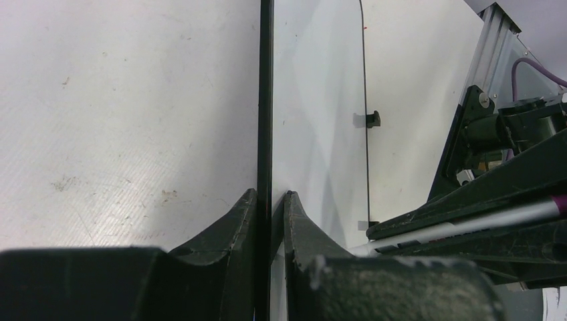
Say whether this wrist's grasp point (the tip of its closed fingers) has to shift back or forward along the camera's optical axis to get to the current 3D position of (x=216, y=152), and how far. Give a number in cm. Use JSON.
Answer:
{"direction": "forward", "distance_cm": 19.1}

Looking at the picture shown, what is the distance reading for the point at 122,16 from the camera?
1.025 feet

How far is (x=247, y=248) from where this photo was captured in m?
0.094

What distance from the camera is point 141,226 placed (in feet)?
0.988

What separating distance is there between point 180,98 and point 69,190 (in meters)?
0.145

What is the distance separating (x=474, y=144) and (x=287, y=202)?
501mm

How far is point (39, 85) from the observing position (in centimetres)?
27.7

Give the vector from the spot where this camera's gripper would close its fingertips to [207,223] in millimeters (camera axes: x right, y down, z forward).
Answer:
(-79, 50, 179)

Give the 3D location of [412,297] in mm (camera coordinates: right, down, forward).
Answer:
(14, 14, 31)

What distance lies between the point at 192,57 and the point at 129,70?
7.0cm

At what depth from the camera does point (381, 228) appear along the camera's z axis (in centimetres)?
16.3

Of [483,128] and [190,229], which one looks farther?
[483,128]

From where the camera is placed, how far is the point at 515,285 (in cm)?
16.8

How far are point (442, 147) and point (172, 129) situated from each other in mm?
434

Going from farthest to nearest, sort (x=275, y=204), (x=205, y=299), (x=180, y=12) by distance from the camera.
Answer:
1. (x=180, y=12)
2. (x=275, y=204)
3. (x=205, y=299)

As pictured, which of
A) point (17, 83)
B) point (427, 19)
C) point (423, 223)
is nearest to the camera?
point (423, 223)

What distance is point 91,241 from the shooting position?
0.925 ft

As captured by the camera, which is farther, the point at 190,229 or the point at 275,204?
the point at 190,229

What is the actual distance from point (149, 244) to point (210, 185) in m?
0.088

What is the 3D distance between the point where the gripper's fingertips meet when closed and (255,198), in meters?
0.022

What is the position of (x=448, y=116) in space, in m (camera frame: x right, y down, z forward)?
(0.296, -0.085, 0.510)

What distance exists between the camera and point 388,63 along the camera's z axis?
1.520 ft

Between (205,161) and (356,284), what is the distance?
1.042ft

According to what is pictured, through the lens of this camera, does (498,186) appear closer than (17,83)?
Yes

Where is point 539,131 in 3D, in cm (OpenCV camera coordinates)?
(35.8, -4.6, 39.7)

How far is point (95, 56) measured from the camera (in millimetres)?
299

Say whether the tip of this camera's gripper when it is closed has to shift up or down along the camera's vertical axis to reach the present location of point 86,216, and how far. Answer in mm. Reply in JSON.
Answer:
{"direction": "down", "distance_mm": 35}
